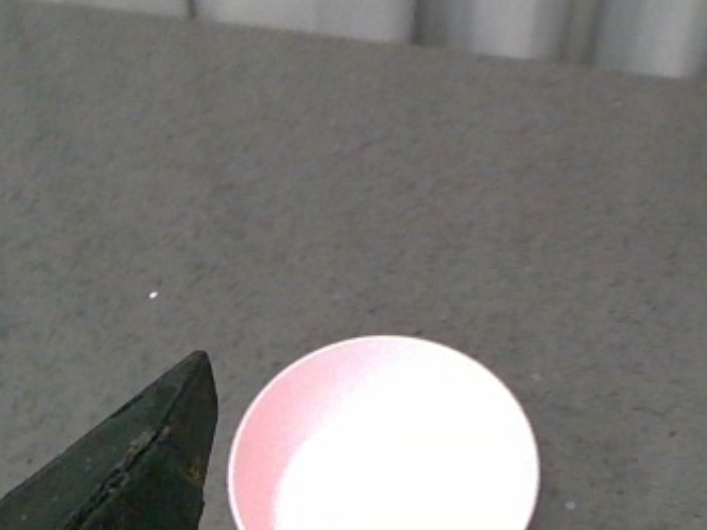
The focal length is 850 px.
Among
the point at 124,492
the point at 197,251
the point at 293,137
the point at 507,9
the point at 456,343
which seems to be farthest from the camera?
the point at 507,9

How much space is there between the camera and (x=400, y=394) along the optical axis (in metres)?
0.398

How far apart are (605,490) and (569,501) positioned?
18mm

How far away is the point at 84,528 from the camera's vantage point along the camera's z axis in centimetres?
7.9

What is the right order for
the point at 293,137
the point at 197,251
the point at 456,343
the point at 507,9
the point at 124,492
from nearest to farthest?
the point at 124,492 < the point at 456,343 < the point at 197,251 < the point at 293,137 < the point at 507,9

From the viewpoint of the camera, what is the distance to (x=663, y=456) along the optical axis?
395mm

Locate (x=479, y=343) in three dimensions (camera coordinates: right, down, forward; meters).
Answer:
(0.066, 0.040, 0.445)

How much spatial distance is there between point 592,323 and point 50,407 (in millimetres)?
270

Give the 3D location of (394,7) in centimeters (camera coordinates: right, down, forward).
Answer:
(3.1, -19.8, 64.2)

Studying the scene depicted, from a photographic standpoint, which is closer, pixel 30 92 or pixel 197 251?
pixel 197 251

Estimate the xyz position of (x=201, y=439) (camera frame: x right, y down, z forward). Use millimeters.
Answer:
(-16, 19, 100)

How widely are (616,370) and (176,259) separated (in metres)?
0.245

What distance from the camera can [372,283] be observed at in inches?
18.68

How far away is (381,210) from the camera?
0.518 meters

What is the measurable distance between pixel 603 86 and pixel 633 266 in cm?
19.7

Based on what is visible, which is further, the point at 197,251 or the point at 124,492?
the point at 197,251

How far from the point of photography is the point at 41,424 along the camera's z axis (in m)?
0.415

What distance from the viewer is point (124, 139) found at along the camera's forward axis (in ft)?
1.851

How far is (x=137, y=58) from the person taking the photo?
63.2 centimetres

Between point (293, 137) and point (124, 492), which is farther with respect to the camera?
point (293, 137)

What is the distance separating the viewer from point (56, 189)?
1.740ft

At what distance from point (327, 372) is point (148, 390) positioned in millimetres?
295
